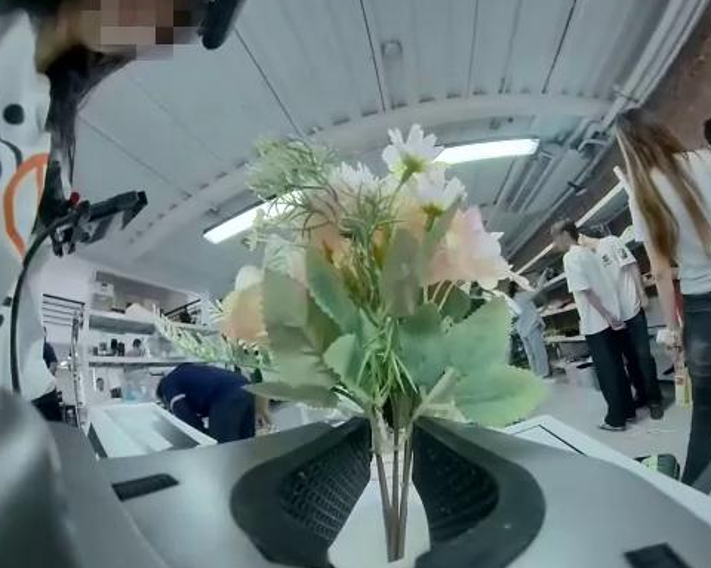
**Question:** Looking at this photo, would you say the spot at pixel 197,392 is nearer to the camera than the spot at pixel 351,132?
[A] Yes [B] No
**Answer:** [A]

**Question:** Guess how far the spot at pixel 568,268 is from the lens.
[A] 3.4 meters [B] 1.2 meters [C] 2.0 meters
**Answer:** [B]

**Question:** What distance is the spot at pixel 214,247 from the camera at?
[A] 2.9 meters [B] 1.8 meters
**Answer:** [A]

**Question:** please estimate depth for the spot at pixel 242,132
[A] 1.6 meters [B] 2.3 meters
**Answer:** [A]

